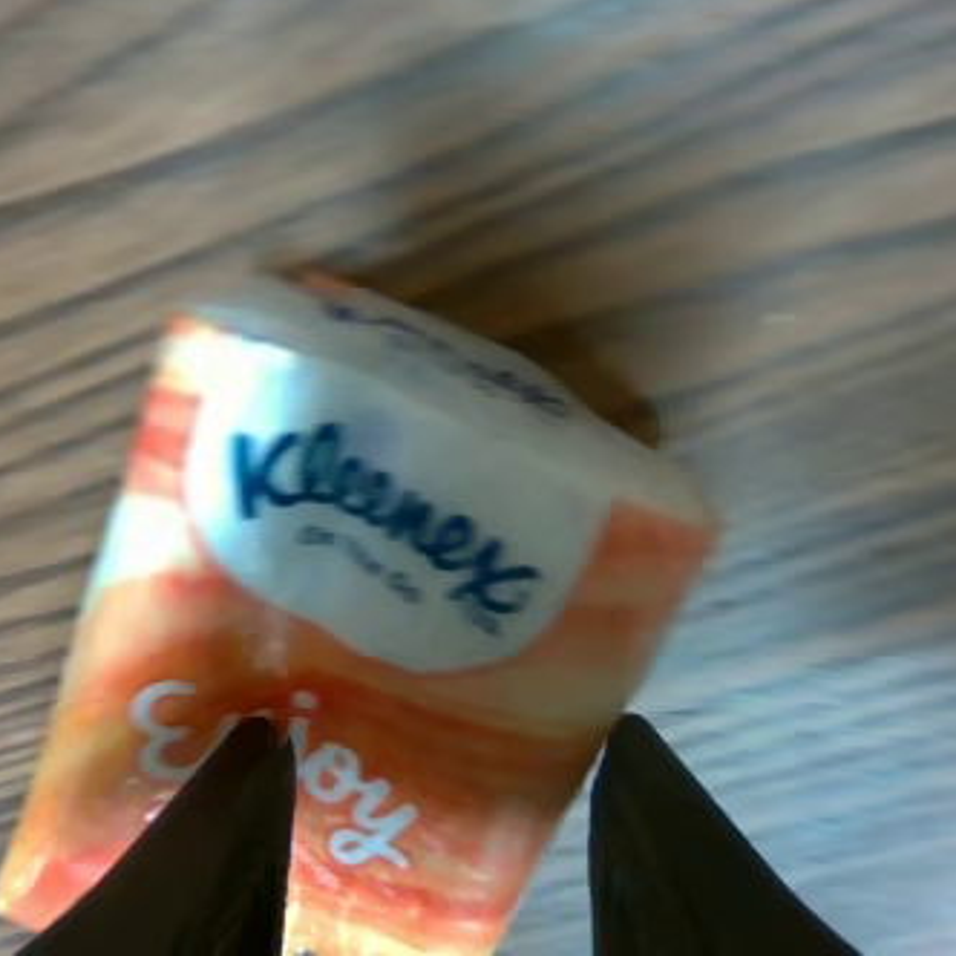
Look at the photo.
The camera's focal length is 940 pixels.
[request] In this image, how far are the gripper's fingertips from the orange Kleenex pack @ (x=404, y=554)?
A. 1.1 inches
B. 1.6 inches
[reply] A.
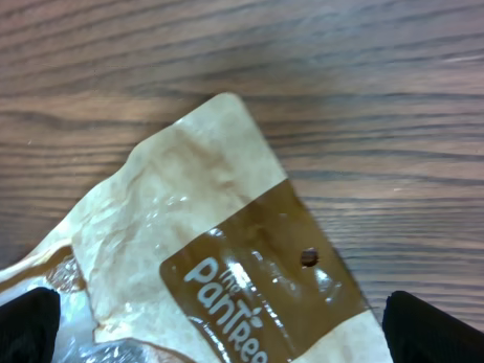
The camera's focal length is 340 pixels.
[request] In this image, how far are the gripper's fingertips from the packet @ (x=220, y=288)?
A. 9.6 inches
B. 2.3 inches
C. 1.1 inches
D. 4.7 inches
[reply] B.
